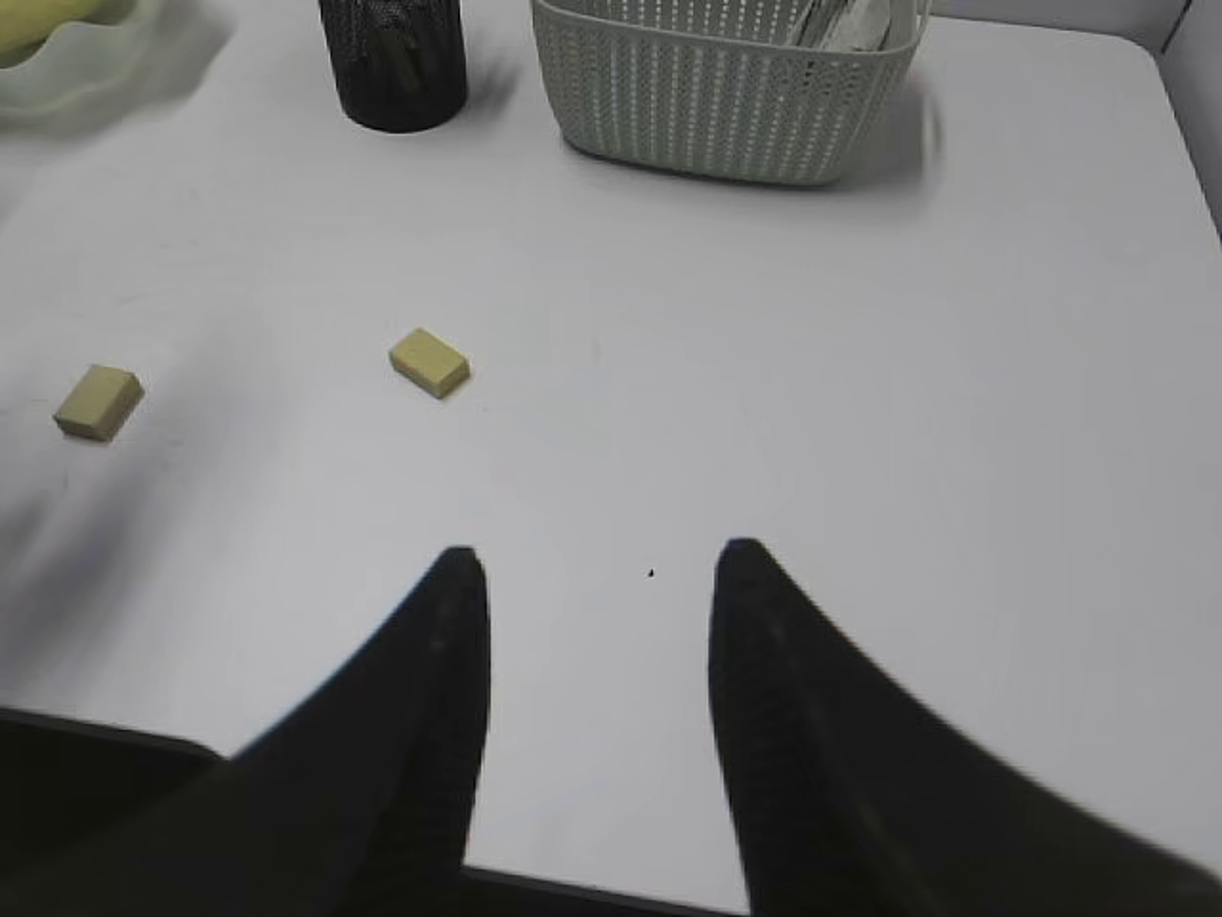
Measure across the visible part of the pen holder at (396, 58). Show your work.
True span ≈ 7.2 cm
Opposite edges: (333, 66), (464, 66)
Span in pixels = 464 - 333 = 131 px
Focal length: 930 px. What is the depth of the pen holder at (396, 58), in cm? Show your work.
Depth = focal length * true span / span in pixels = 930 * 7.2 / 131 = 51.1 cm
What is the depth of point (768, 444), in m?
0.403
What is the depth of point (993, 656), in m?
0.347
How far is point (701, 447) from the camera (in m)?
0.401
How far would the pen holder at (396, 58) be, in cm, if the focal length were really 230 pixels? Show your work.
Depth = focal length * true span / span in pixels = 230 * 7.2 / 131 = 12.6 cm
